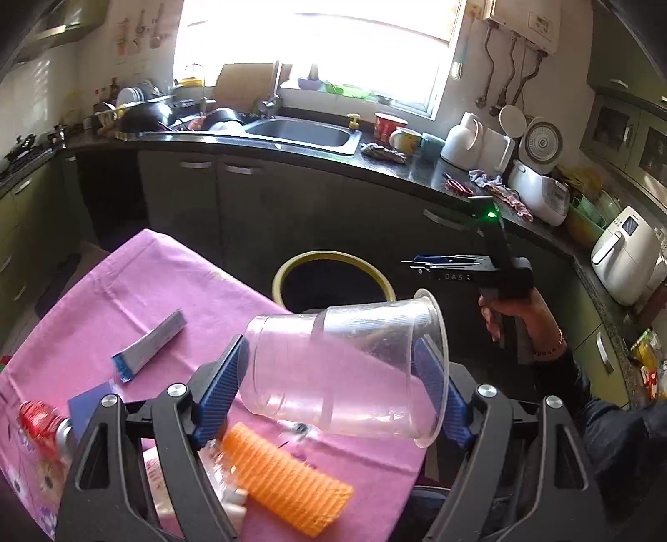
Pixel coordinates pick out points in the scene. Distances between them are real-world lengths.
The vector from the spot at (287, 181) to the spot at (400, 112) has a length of 678 millimeters.
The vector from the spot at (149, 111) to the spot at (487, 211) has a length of 1189 millimeters.
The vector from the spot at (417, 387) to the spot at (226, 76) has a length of 1421 millimeters.
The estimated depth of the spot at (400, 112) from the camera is 955 millimeters.
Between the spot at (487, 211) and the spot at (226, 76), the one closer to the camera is the spot at (487, 211).
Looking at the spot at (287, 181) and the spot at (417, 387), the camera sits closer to the spot at (417, 387).
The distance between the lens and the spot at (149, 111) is 700 millimeters.
